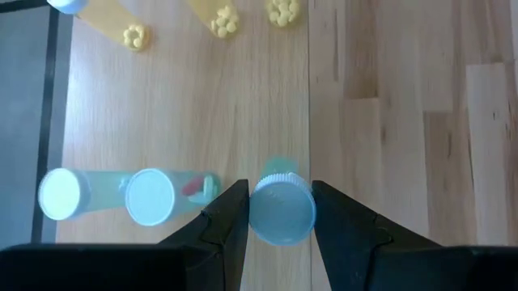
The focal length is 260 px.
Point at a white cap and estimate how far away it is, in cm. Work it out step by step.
Position in the image: (283, 208)
Endpoints: (282, 174), (282, 245)
Size in pixels = 245 - 174 = 71 px
Real size ≈ 2.6 cm
Depth = focal length · real size / size in pixels = 260 · 2.6 / 71 = 9.5 cm
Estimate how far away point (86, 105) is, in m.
0.21
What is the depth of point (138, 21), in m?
0.20
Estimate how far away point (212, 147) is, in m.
0.18
